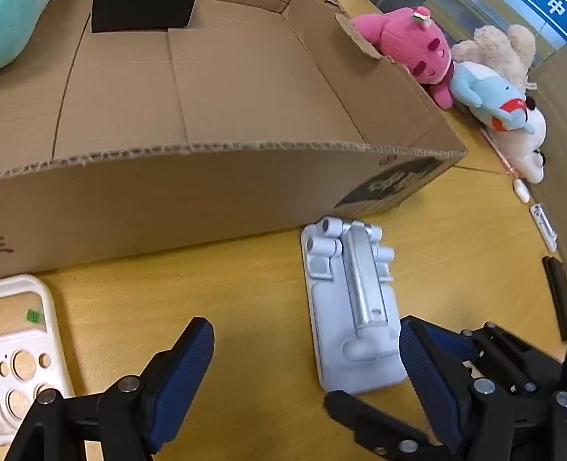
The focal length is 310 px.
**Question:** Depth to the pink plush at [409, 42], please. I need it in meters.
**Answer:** 0.392 m.

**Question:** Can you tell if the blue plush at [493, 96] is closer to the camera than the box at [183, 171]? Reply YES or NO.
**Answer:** NO.

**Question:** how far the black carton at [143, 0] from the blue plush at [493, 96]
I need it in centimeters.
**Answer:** 53.2 cm.

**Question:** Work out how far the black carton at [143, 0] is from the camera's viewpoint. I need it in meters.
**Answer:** 0.198 m.

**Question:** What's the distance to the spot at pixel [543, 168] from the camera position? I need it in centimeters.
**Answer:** 52.2 cm.

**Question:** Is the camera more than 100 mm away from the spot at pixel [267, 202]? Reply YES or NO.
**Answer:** YES.

